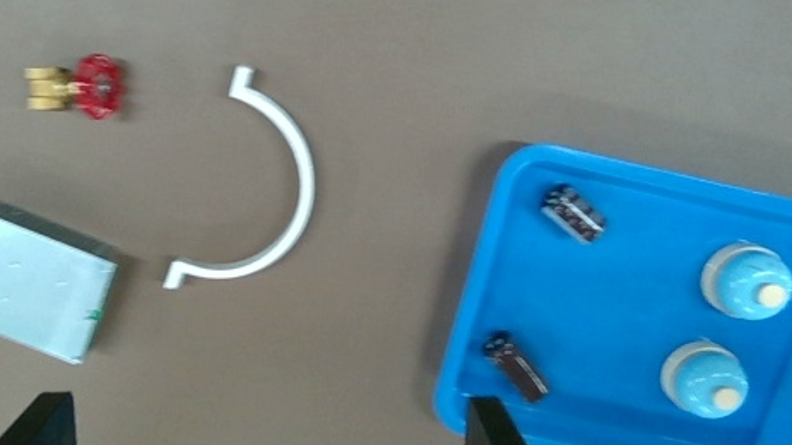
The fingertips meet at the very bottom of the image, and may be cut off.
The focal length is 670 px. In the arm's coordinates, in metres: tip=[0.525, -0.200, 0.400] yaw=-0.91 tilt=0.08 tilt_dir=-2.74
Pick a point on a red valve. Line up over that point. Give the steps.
Red valve: at (98, 77)
Spot straight below the gripper: (308, 180)
Gap right in the picture ≈ -0.161 m
Gap up in the picture ≈ 0.087 m
Picture right, in the arm's axes = (cos(yaw), sin(yaw)) = (cos(-0.91), sin(-0.91)) = (0.614, -0.790)
Picture up, in the arm's axes = (-sin(yaw), cos(yaw)) = (0.790, 0.614)
Move = gap right × picture right + gap up × picture up = -0.161 × (0.614, -0.790) + 0.087 × (0.790, 0.614) = (-0.030, 0.181) m
New position = tip + move = (0.525, -0.200) + (-0.030, 0.181) = (0.495, -0.019) m
Length of the move = √((-0.030)² + 0.181²) = 0.183 m
Already lined up (within 0.02 m)? 0.183 ≥ 0.02, so no
